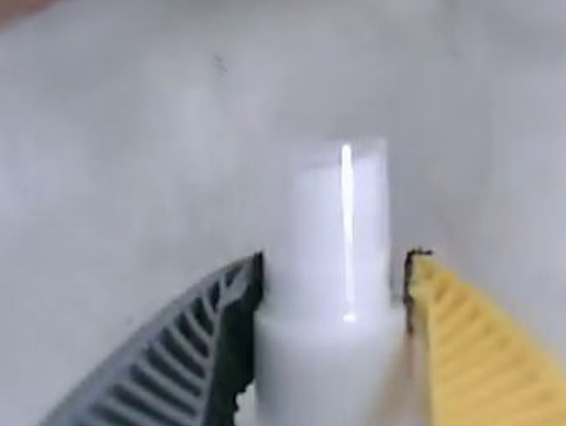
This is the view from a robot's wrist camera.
### If you measured straight from the point at x=410, y=214 to the point at x=202, y=340 with a ruler, what would you get? Reply in plain English.
The straight-line distance between the point at x=410, y=214 and the point at x=202, y=340 is 74 mm.

### i need the depth for the point at x=410, y=214
Reply in plain English.
Seen from the camera, the point at x=410, y=214 lies at a depth of 170 mm.

### Find the depth of the point at x=163, y=333. Reply in plain English.
From the look of it, the point at x=163, y=333 is 112 mm from the camera.

### How far off is the point at x=151, y=413 from the point at x=427, y=370? Reply in plain English.
The direct distance between the point at x=427, y=370 and the point at x=151, y=413 works out to 38 mm.

### Of the point at x=251, y=46 and the point at x=202, y=340, which sits deeper in the scene? Reply in plain English.
For the point at x=251, y=46 versus the point at x=202, y=340, the deeper object is the point at x=251, y=46.

### Who is nearer to the camera, the point at x=427, y=370 or the point at x=255, y=0? Reply in plain English.
Of the point at x=427, y=370 and the point at x=255, y=0, the lower depth value goes to the point at x=427, y=370.

### distance the point at x=163, y=333 and the point at x=255, y=0
Reply in plain English.
The Euclidean distance from the point at x=163, y=333 to the point at x=255, y=0 measures 86 mm.

### Tell me the distance from the camera to the point at x=151, y=413. Reply in plain English.
The point at x=151, y=413 is at a depth of 96 mm.

